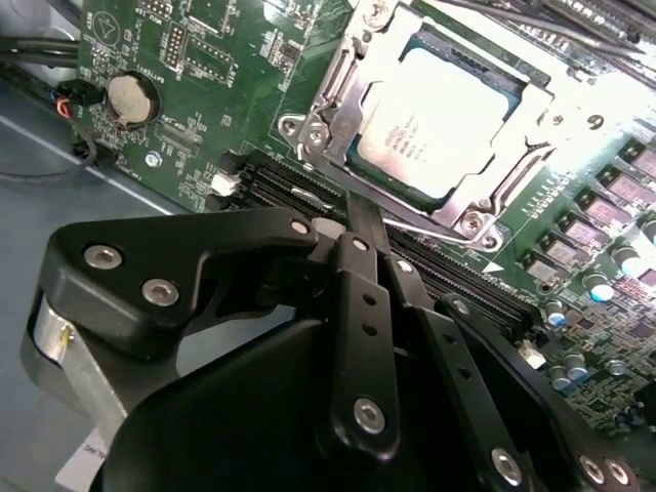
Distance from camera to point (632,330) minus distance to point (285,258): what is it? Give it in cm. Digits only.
6
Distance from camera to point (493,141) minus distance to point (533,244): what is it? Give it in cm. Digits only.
-2
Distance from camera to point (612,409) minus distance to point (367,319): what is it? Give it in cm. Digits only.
11
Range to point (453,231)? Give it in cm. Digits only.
17
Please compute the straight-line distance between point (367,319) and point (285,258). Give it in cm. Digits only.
3
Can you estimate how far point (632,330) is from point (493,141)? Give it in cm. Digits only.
10
